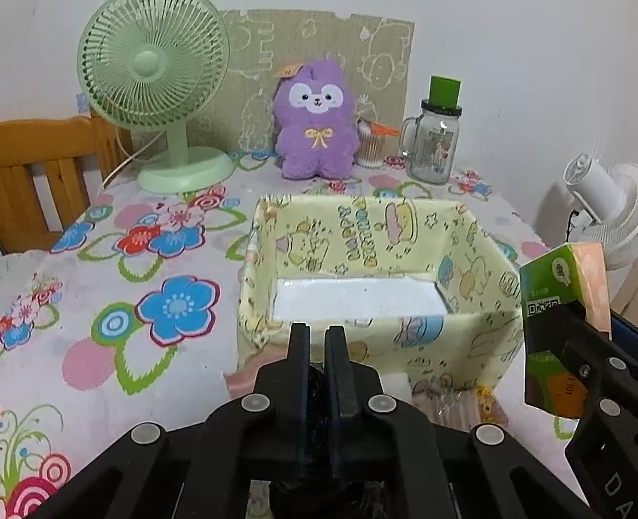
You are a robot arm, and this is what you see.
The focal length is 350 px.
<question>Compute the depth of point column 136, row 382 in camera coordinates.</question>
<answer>0.248 metres</answer>
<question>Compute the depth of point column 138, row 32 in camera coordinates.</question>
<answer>0.331 metres</answer>
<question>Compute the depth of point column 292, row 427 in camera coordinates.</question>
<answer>0.076 metres</answer>
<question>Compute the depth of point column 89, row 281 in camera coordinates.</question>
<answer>0.335 metres</answer>
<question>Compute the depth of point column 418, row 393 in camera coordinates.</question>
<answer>0.231 metres</answer>
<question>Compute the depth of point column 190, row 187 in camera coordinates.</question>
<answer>0.518 metres</answer>
